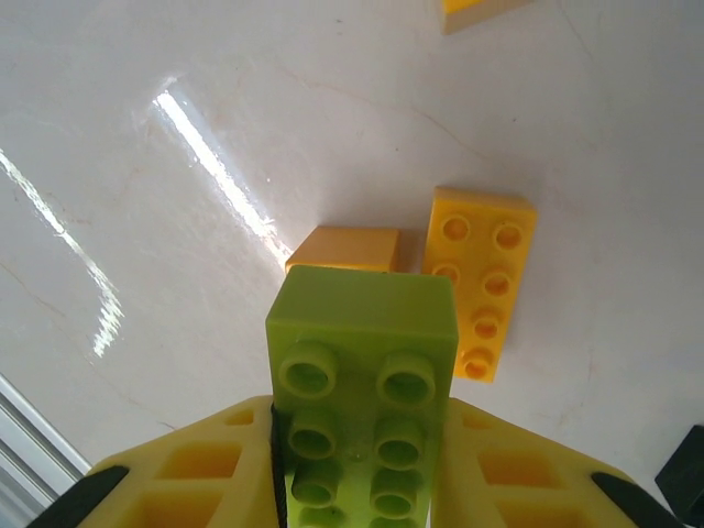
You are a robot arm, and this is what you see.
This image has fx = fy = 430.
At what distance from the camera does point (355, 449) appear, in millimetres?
About 83 millimetres
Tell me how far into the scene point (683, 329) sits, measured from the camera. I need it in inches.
About 6 inches
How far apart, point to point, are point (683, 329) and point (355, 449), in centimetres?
About 14 centimetres
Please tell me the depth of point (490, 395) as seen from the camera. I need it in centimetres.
About 18 centimetres
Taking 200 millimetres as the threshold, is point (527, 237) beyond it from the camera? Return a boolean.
False
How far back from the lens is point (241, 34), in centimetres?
About 14 centimetres
